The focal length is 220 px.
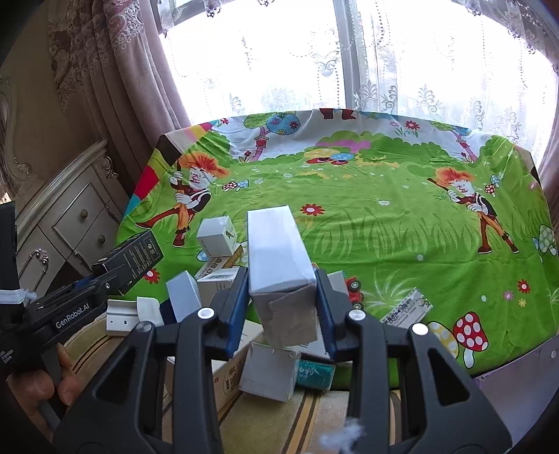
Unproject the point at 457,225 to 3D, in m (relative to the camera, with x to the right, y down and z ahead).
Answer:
(0.292, 0.013, 0.272)

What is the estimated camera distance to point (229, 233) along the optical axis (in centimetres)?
28.6

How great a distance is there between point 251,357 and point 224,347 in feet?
0.336

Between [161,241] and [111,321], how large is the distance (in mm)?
177

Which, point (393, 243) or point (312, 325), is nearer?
point (312, 325)

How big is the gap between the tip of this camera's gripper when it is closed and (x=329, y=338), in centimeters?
6.3

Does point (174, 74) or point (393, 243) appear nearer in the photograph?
point (393, 243)

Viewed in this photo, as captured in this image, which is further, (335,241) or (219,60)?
(219,60)

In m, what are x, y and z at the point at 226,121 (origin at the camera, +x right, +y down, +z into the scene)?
(-0.179, -0.306, 0.620)

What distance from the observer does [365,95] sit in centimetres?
55.2

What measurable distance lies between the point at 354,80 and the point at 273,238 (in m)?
0.650

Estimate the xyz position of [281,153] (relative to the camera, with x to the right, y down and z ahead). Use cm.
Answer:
(-0.5, -16.4, 54.1)

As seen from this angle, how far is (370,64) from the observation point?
49.5 centimetres

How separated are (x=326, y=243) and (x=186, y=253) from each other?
8.79 inches

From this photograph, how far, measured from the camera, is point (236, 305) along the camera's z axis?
0.082m

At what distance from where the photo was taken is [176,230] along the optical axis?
37.2 cm

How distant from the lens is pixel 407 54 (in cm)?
42.2

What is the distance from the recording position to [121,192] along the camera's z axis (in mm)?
610

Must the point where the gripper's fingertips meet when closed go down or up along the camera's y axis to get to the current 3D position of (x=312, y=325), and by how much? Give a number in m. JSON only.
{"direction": "down", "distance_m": 0.028}

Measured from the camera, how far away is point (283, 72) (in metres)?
0.576

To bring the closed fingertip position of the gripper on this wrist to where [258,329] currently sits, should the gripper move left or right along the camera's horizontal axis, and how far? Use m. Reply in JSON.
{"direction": "left", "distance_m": 0.024}

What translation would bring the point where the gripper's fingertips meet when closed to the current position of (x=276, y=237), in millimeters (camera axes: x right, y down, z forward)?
(-5, -24, 6)

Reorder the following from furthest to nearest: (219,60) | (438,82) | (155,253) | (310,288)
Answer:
(219,60), (438,82), (155,253), (310,288)

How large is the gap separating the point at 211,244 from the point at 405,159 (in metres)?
0.453

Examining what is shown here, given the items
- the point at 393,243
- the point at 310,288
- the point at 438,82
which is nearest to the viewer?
the point at 310,288

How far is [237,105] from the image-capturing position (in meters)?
0.657

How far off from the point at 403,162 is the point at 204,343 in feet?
1.671
